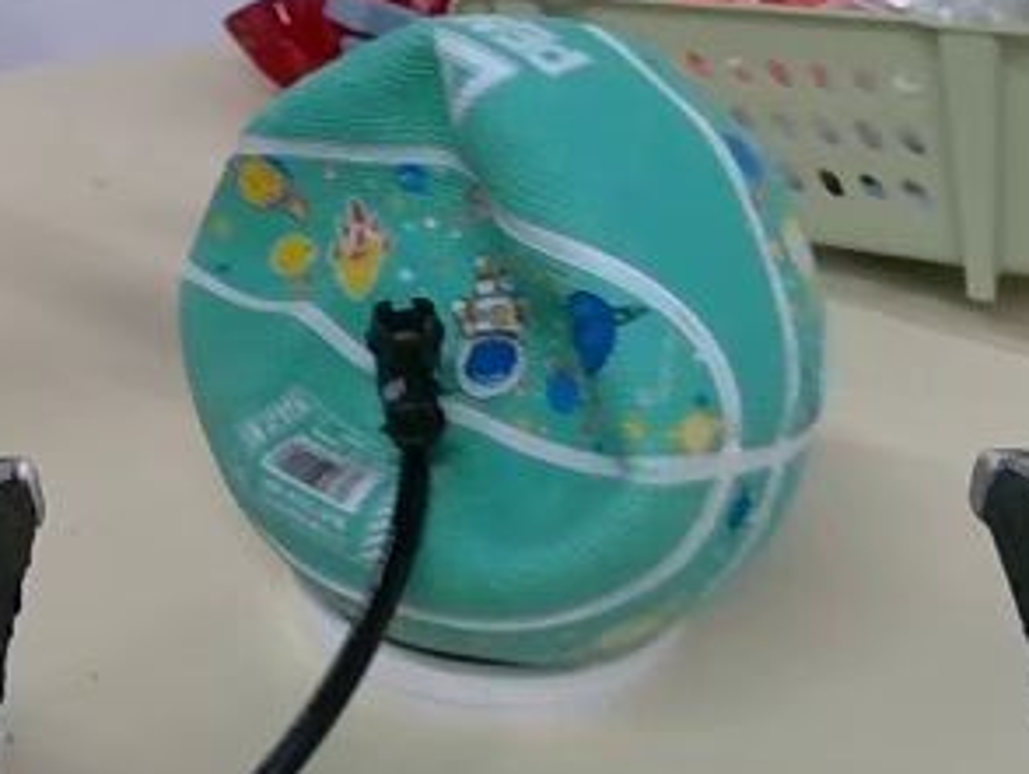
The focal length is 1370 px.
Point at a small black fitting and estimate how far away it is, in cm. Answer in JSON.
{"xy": [404, 334], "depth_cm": 32.4}
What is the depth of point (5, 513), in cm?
9.6
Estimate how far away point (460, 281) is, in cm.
35.8
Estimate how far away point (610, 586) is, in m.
0.31
